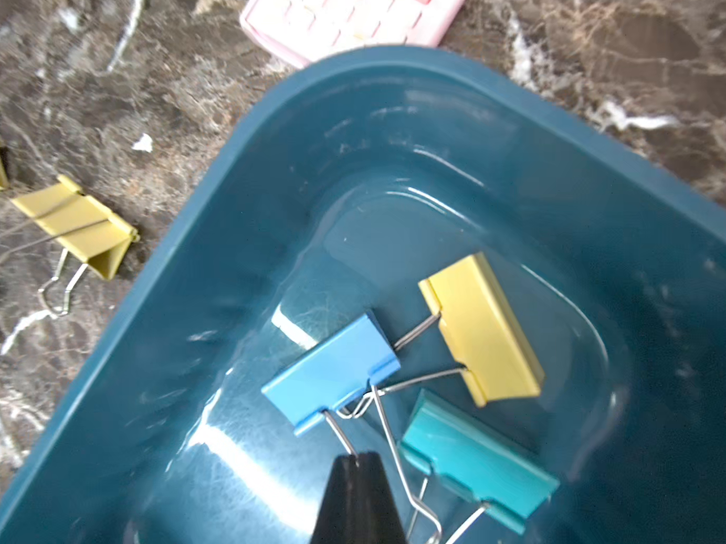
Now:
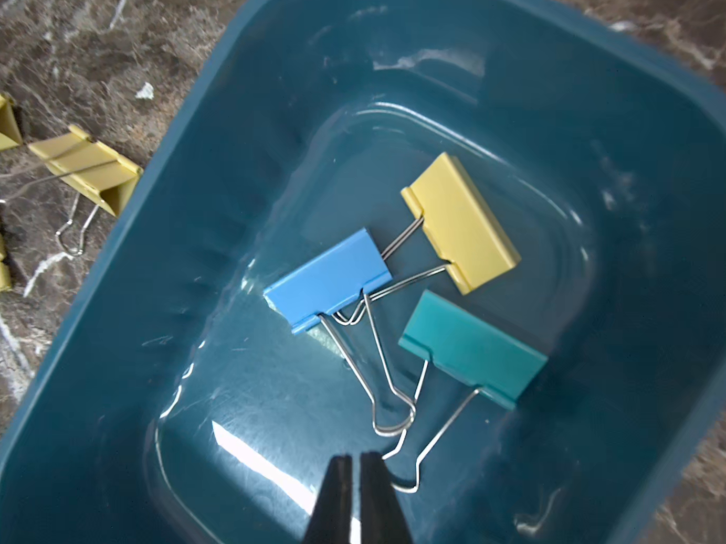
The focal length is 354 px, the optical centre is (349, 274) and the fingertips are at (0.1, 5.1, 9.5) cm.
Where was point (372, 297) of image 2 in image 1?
[380, 391]
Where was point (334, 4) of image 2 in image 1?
[356, 103]
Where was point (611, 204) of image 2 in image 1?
[651, 333]
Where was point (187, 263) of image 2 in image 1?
[182, 351]
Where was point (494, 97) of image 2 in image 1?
[528, 205]
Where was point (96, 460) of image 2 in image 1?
out of view
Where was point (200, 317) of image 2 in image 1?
[192, 401]
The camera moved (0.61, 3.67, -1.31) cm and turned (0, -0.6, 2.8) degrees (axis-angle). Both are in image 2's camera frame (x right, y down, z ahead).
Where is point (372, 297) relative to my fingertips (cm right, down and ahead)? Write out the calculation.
Match in image 1: (380, 391)
Lens distortion: small
With the camera's turn undone = (380, 391) rotated by (0, 0.6, -2.8) degrees = (389, 389)
Disparity in y = 389 - 297 = 92 px
Pixels from centre = 389 - 274 = 115 px
Depth = (focal length * move down - pixels from centre * move ahead) / disparity = (354 * 3.67 - 115 * (-1.31)) / 92 = (1299.18 - (-150.65)) / 92 = 1449.83 / 92 = 15.8 cm
Right of the camera = (x - centre x) * depth / focal length = (372 - 349) * 15.8 / 354 = 1.0 cm
Down from the camera = (y - centre y) * depth / focal length = (297 - 274) * 15.8 / 354 = 1.0 cm
Offset = (right, down, depth) - fingertips = (1.0, 1.0, 15.8) - (0.1, 5.1, 9.5) = (0.9, -4.1, 6.3) cm
Between the fingers? no
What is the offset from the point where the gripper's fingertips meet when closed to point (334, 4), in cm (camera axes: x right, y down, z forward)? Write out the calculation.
Match in image 1: (356, 103)
Lens distortion: small
With the camera's turn undone = (356, 103) rotated by (0, 0.6, -2.8) degrees = (351, 103)
Disparity in y = 103 - 4 = 99 px
Pixels from centre = 103 - 274 = -171 px
Depth = (focal length * move down - pixels from centre * move ahead) / disparity = (354 * 3.67 - (-171) * (-1.31)) / 99 = (1299.18 - 224.01) / 99 = 1075.17 / 99 = 10.9 cm
Right of the camera: about -0.5 cm
Down from the camera: about -7.8 cm
Offset = (right, down, depth) - fingertips = (-0.5, -7.8, 10.9) - (0.1, 5.1, 9.5) = (-0.6, -12.9, 1.4) cm
Between the fingers? no
